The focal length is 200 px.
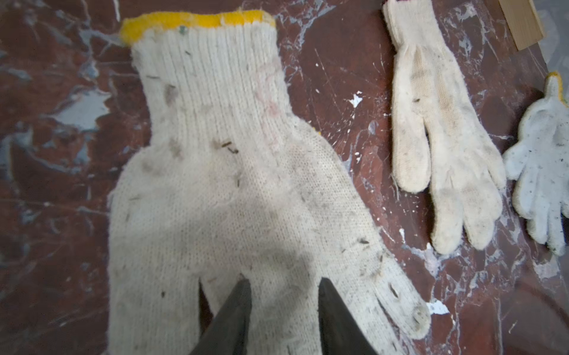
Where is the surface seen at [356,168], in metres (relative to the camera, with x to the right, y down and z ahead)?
(0.052, -0.005, 0.140)

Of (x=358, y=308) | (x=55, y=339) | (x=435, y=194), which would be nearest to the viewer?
(x=55, y=339)

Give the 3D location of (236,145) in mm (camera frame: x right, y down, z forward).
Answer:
(-24, -15, 101)

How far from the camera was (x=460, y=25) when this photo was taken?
0.227 m

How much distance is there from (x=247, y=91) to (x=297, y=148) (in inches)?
1.55

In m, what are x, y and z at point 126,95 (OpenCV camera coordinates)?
(-0.074, -0.036, 0.094)

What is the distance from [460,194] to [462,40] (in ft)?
0.564

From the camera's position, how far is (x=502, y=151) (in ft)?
0.725

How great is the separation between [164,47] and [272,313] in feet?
0.427

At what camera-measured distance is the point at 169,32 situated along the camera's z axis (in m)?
0.093

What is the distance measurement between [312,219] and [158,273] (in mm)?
76

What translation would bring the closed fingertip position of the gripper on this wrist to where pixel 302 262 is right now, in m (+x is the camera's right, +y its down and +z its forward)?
(0.010, -0.008, 0.010)

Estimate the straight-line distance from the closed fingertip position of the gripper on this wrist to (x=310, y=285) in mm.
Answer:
17

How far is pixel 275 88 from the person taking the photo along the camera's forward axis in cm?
11.0

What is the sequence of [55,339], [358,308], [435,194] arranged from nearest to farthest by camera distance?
[55,339] → [358,308] → [435,194]

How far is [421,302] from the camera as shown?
136 mm

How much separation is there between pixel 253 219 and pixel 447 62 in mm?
224

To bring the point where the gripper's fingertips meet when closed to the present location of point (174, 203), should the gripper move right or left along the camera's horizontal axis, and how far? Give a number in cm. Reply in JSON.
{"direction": "left", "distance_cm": 4.8}

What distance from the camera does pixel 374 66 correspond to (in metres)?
0.162

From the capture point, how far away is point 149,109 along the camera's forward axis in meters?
0.094

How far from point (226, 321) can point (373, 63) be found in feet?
0.616

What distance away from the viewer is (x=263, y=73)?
4.24 inches

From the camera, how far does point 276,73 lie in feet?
0.364

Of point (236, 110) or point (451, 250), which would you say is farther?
point (451, 250)

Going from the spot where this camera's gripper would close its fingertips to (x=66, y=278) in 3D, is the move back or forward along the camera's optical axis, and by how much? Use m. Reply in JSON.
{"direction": "back", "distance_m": 0.017}

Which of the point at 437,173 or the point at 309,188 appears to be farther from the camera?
the point at 437,173

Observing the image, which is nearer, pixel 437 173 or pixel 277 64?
pixel 277 64
